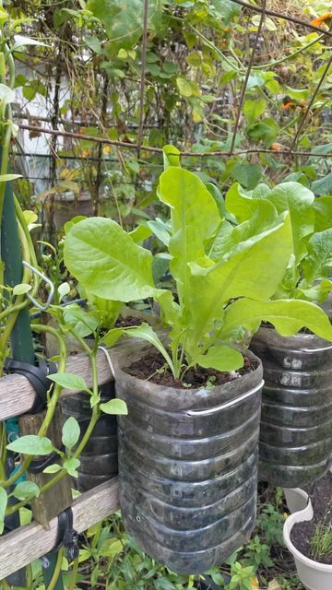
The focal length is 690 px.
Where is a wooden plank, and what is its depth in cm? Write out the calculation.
Position in the image: (63, 486)
Endpoints: (41, 412), (48, 526)
Size in the image = sqrt((48 - 41)^2 + (526 - 412)^2) = 114 px
Actual size: about 12.9 cm
Depth = focal length * actual size / size in the image = 690 * 12.9 / 114 = 78.1 cm
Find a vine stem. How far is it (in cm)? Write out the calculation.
Position in the image: (85, 437)
Endpoints: (7, 514), (87, 345)
Size in the image = sqrt((87 - 7)^2 + (514 - 345)^2) = 187 px
Actual size: about 20.1 cm
Depth = focal length * actual size / size in the image = 690 * 20.1 / 187 = 74.2 cm
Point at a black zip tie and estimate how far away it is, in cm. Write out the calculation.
Position in the image: (34, 379)
Endpoints: (13, 359), (46, 406)
Size in the image = sqrt((46 - 13)^2 + (406 - 359)^2) = 57 px
Actual size: about 6.1 cm
Depth = focal length * actual size / size in the image = 690 * 6.1 / 57 = 73.8 cm
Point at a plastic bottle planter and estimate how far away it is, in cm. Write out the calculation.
Position in the image: (190, 469)
Endpoints: (186, 572), (192, 390)
Size in the image = sqrt((192 - 186)^2 + (572 - 390)^2) = 182 px
Actual size: about 20.1 cm
Depth = focal length * actual size / size in the image = 690 * 20.1 / 182 = 76.2 cm
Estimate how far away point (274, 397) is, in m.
0.91
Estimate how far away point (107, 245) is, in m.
0.69
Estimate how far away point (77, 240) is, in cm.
67.3
